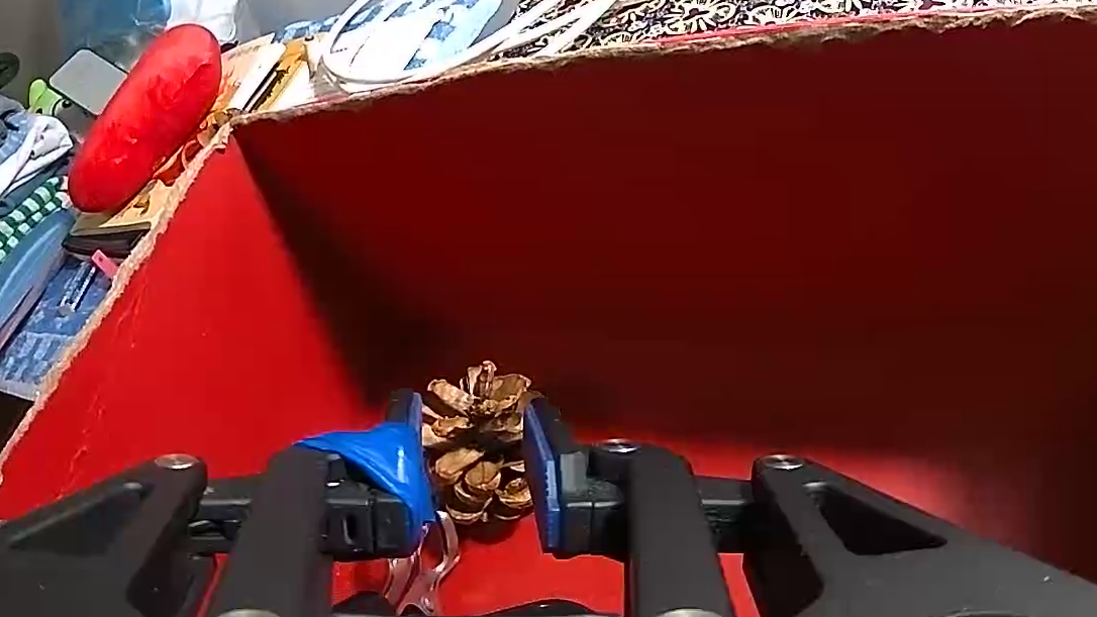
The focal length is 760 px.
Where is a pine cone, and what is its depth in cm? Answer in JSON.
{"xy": [476, 420], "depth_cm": 23.9}
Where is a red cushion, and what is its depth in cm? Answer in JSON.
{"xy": [173, 83], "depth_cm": 54.7}
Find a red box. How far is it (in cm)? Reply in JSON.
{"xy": [964, 261], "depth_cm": 18.1}
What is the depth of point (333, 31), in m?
0.618
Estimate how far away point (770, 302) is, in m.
0.226
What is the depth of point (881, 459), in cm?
20.1
